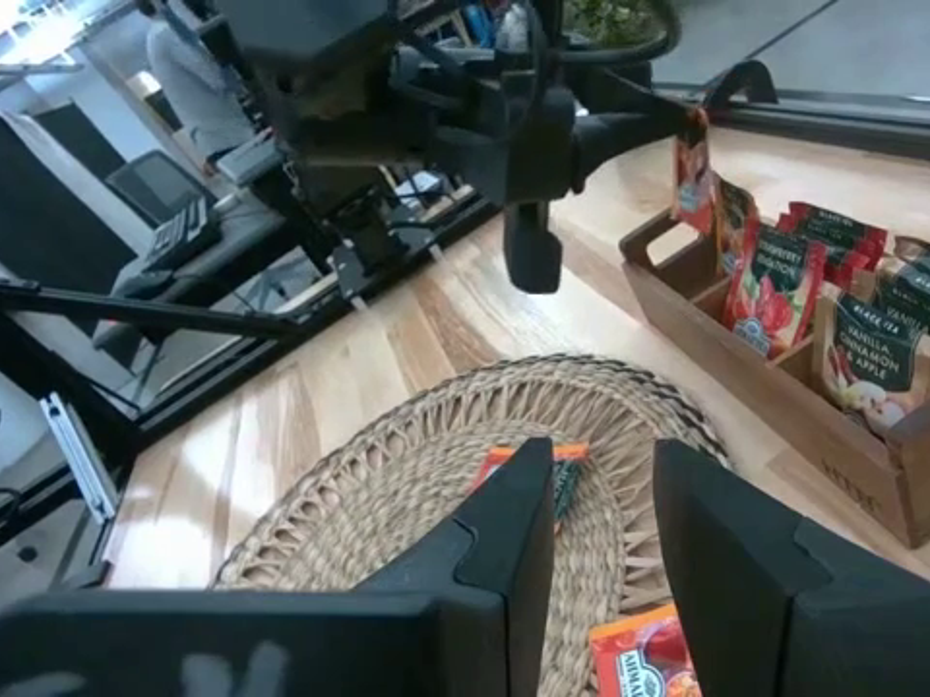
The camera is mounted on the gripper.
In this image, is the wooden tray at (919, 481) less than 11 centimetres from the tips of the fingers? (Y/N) N
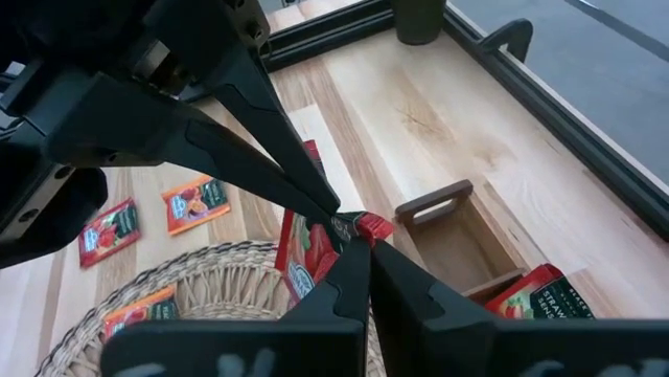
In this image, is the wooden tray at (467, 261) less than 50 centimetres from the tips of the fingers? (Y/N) Y
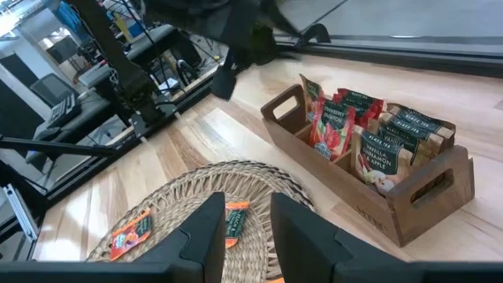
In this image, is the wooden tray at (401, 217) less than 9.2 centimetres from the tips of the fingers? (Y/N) N
